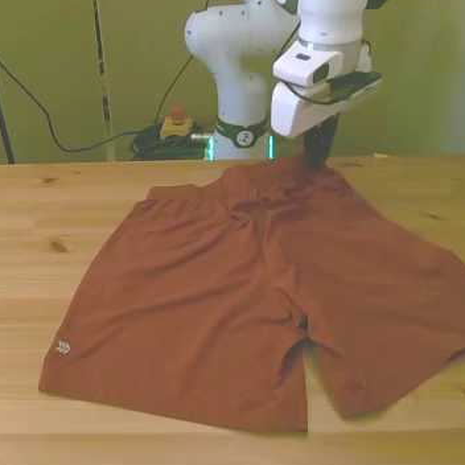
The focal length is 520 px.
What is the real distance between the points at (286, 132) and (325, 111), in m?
0.08
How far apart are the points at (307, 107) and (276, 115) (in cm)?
4.4
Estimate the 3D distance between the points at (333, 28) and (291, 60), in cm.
6.7
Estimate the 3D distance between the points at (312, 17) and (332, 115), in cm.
17.1
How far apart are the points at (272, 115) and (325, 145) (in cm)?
13.6
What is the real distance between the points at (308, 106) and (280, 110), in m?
0.04
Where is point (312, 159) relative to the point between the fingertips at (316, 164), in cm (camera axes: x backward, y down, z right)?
1.5, -0.8, -1.1
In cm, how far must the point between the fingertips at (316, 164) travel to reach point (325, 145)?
4.0
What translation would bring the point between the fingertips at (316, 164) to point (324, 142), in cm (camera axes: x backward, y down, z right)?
3.0, -3.4, 0.4
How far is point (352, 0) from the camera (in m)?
0.66
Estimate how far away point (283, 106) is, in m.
0.72
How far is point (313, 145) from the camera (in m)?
0.82
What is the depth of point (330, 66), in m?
0.70
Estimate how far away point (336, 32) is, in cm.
68.4
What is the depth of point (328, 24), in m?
0.68
